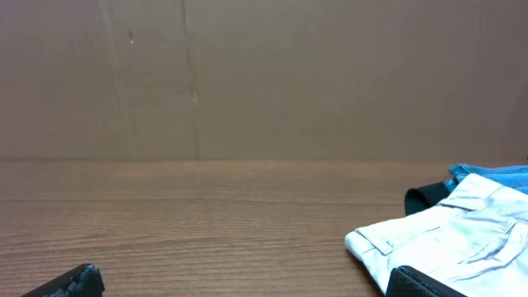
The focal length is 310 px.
Where does the black garment @ (422, 198) sit, left or right, with respect to the gripper? Reply in plain English.
Easy: right.

In gripper-forward terms, how far away is the black garment @ (422, 198) from the tips? Reply in plain English.
It's 32.7 cm.

